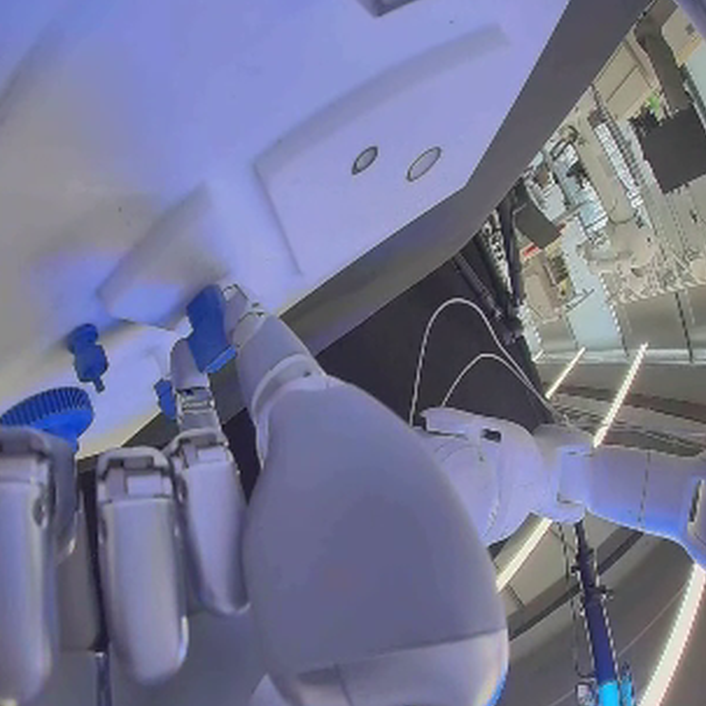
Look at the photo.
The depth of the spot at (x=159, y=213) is 83 mm.
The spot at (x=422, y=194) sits 212 mm from the camera.
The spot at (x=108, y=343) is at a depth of 115 mm.
